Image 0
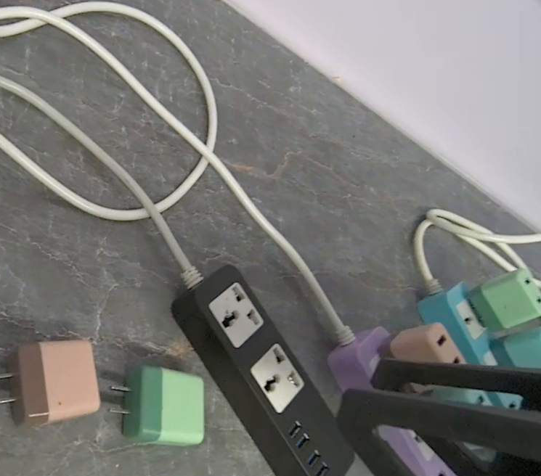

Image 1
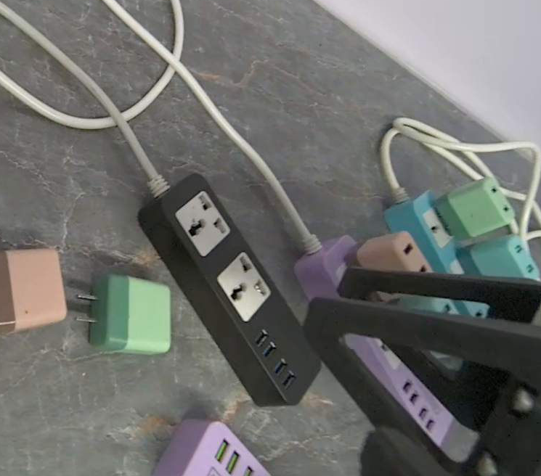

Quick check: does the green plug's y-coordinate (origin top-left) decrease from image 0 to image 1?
Yes.
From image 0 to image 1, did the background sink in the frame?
No.
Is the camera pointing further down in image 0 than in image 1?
No.
